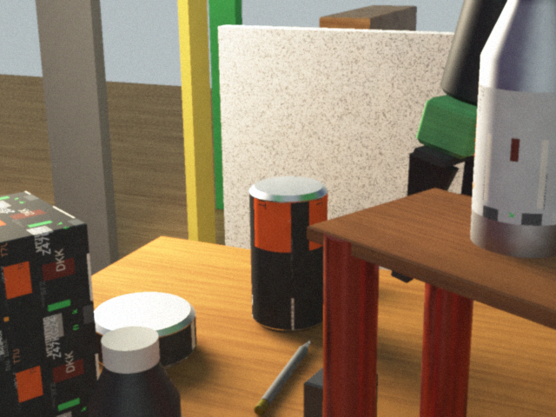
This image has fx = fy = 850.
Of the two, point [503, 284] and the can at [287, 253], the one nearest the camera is point [503, 284].
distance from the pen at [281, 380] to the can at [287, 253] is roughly 0.112 meters
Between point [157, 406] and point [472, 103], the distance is 0.272 meters.
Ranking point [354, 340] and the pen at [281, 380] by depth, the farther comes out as the pen at [281, 380].
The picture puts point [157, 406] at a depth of 0.444 meters.
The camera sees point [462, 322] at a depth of 0.466 meters.
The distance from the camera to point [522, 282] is 0.345 meters.
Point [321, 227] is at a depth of 0.415 meters.
